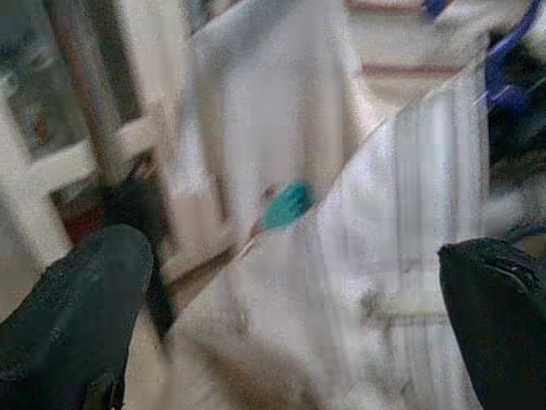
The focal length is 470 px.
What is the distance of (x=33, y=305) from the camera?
69 millimetres

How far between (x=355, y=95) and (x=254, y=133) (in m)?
0.10

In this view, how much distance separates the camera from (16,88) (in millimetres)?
810

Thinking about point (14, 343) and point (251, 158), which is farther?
point (251, 158)

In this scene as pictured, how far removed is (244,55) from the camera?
1.356ft

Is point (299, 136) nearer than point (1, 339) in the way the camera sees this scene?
No

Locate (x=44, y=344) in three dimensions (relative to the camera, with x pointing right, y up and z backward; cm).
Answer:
(-3.0, -1.8, -6.0)

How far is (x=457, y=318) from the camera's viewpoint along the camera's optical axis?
0.10 metres

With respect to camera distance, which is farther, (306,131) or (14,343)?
(306,131)

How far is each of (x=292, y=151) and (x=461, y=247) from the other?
0.38m

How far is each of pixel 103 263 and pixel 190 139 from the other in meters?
0.41

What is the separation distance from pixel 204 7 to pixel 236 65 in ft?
2.14

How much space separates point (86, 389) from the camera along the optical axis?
0.228 ft

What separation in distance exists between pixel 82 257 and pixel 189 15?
104.1cm

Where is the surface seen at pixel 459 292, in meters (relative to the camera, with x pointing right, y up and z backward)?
(0.037, -0.018, -0.095)

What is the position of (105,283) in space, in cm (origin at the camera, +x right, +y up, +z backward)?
(-2.8, -1.3, -7.7)

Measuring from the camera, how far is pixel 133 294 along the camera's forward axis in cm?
9.0

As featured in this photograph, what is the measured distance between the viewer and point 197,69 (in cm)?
43.2

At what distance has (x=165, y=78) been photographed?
0.91 m

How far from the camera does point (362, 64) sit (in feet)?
1.31
